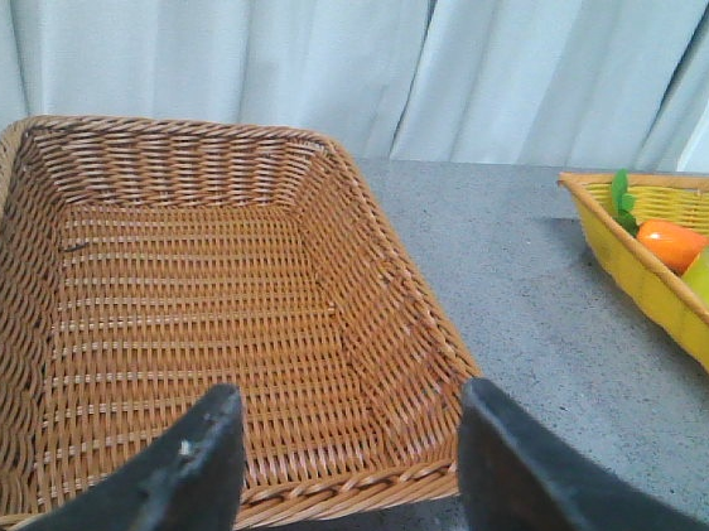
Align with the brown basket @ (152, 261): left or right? left
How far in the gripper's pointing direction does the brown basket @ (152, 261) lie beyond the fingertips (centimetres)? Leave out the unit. 29.8
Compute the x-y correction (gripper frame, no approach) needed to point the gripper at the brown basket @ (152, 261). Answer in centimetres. left: 12.8, down: 6.4
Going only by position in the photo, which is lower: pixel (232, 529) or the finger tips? pixel (232, 529)
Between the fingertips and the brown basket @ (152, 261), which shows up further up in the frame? the brown basket @ (152, 261)
